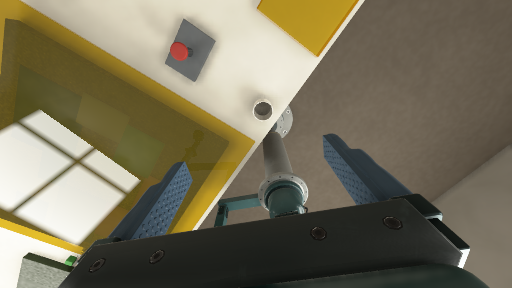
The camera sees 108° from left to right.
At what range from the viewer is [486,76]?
1.365 meters

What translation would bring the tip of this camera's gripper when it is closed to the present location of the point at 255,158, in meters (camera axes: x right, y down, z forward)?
(-0.003, 0.115, 1.495)

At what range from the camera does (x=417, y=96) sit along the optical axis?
4.673ft

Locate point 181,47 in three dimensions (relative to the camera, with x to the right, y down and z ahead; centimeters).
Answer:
(-19.0, -24.7, 47.9)

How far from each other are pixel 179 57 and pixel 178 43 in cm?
3.2

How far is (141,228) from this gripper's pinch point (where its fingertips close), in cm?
8.6

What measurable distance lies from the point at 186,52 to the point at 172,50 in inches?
1.39

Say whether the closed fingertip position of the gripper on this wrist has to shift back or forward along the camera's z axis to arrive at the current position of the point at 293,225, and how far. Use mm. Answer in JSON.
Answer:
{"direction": "back", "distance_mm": 93}

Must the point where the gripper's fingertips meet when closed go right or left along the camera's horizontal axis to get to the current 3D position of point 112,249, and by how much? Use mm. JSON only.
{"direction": "left", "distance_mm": 49}

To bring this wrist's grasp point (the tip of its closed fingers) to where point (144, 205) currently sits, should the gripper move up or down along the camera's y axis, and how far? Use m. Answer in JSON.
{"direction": "down", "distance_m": 0.023}

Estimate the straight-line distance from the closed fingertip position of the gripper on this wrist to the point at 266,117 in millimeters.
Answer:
488

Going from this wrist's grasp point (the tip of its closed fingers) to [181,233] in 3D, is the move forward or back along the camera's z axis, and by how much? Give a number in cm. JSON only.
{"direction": "back", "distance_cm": 8.7}

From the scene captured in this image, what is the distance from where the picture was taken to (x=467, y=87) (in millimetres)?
1397

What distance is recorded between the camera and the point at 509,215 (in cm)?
140.1

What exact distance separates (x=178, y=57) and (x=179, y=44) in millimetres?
31

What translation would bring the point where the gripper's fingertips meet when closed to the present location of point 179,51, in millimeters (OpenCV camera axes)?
(-196, -251, 330)

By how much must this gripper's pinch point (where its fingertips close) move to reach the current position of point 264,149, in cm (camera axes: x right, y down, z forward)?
(4.5, 1.6, 79.4)

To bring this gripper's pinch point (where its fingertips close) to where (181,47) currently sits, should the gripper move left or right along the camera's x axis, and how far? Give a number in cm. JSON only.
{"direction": "left", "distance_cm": 18.9}

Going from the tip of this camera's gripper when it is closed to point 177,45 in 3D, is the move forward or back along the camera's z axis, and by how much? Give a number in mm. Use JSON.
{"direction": "forward", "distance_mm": 325}

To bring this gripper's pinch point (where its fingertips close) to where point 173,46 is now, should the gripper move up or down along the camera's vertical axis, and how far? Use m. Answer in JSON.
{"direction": "up", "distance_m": 0.261}
